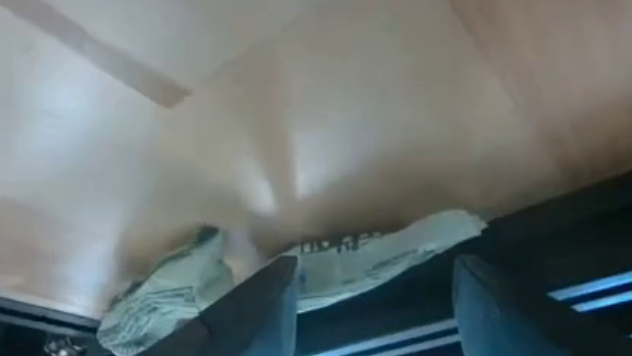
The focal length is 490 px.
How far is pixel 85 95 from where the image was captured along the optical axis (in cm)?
7.7

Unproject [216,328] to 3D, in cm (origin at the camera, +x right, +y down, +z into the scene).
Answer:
(-1.4, 2.2, 7.0)

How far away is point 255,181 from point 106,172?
0.093 feet

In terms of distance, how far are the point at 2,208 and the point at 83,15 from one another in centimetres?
5.9

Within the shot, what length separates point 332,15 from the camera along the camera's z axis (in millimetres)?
66

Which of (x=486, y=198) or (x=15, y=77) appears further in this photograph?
(x=486, y=198)

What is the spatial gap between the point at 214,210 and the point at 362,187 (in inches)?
1.29

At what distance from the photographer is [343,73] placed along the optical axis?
7.5 centimetres

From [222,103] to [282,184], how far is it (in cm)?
2.6

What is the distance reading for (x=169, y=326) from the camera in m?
0.117

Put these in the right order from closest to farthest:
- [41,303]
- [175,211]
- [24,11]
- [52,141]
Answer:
1. [24,11]
2. [52,141]
3. [175,211]
4. [41,303]

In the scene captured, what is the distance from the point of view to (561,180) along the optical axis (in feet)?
0.341

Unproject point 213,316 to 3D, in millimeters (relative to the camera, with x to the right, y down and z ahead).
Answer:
(-16, 21, 74)

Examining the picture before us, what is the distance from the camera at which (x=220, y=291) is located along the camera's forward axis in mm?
120

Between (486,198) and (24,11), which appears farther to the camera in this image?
(486,198)

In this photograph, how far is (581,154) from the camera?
96 millimetres

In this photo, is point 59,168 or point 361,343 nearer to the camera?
point 59,168

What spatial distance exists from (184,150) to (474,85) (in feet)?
0.169

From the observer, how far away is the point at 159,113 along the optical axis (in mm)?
81

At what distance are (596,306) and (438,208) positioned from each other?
0.041 metres

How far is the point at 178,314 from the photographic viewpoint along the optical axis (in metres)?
0.116

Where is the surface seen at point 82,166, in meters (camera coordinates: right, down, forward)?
(-0.044, -0.002, 0.092)

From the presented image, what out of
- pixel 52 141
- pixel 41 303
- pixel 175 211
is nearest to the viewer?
pixel 52 141
